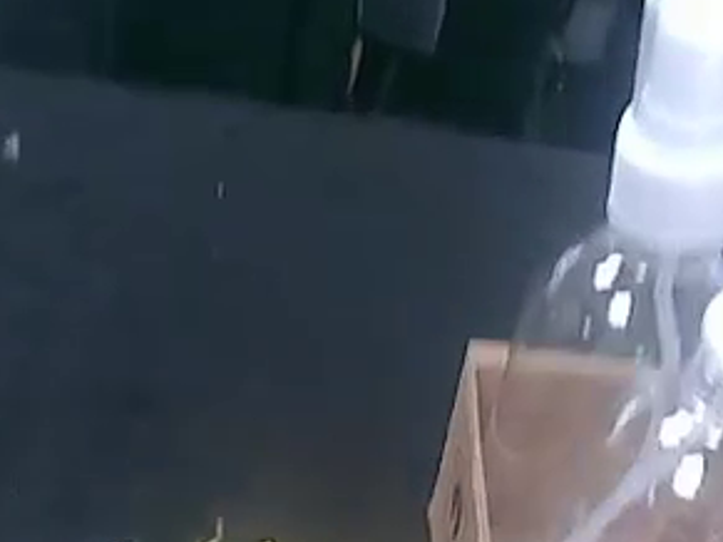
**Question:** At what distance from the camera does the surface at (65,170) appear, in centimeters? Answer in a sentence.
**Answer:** Looking through the camera, the surface at (65,170) is about 38.0 centimeters away.

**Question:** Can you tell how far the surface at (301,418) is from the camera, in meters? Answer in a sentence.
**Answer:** The distance from the camera to the surface at (301,418) is 0.302 meters.

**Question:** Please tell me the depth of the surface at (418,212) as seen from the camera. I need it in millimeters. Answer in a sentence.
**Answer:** From the viewpoint of this photo, the surface at (418,212) is 391 millimeters away.

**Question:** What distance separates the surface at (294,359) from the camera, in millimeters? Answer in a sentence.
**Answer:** The distance between the lens and the surface at (294,359) is 321 millimeters.

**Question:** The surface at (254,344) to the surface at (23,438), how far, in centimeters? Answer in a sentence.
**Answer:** In the real scene, the surface at (254,344) and the surface at (23,438) are separated by 7.4 centimeters, point to point.

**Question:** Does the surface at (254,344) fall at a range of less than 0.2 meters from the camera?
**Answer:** no

